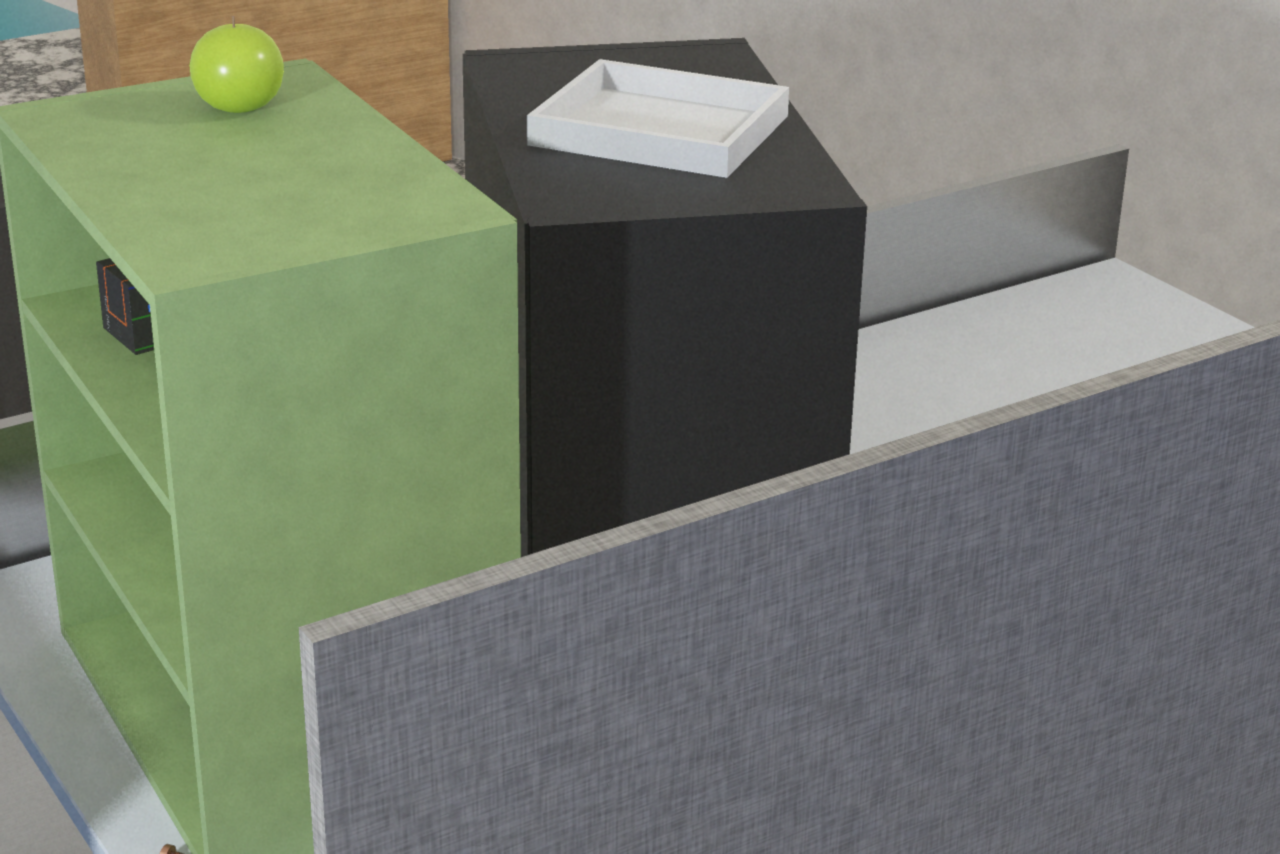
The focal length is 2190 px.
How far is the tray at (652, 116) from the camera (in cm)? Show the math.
Real size ≈ 21.5 cm
Edges: (545, 101), (769, 134)
Size in the image = √((769 - 545)² + (134 - 101)²) = 226 px
Depth = focal length · real size / size in the image = 2190 · 21.5 / 226 = 208.3 cm
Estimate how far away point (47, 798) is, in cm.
253.2
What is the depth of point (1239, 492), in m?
1.77
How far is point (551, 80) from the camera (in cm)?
222.4
